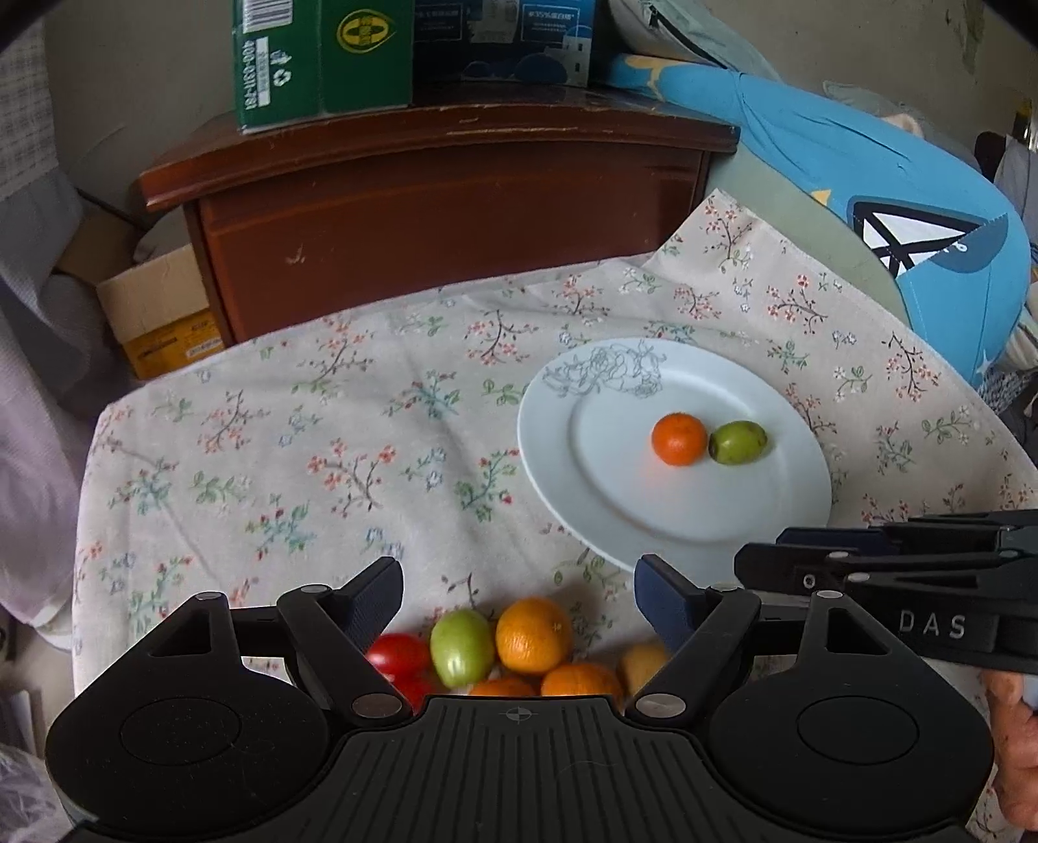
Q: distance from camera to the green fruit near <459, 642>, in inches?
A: 7.4 in.
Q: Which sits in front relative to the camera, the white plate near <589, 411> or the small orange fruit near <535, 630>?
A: The small orange fruit.
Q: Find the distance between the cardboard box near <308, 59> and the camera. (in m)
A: 0.200 m.
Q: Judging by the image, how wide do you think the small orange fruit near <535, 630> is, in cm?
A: 3.2 cm.
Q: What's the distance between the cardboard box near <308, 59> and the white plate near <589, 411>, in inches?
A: 11.5 in.
